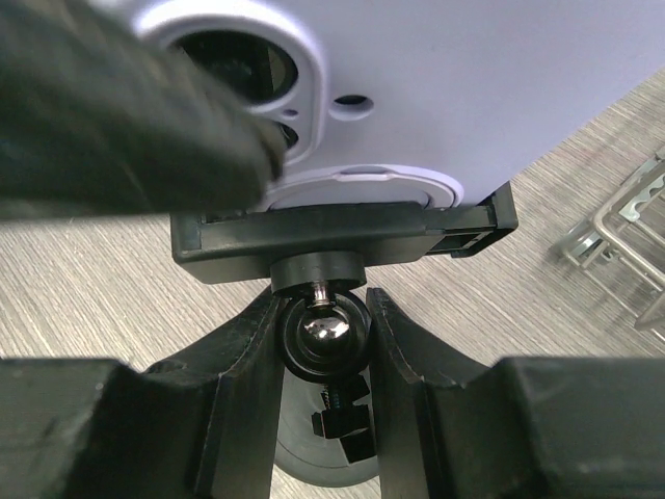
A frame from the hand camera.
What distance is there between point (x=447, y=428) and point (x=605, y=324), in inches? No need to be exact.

11

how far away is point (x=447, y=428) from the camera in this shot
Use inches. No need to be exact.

2

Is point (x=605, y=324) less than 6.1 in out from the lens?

no

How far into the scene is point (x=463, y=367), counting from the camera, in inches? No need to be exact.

3

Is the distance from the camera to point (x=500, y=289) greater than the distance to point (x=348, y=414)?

yes

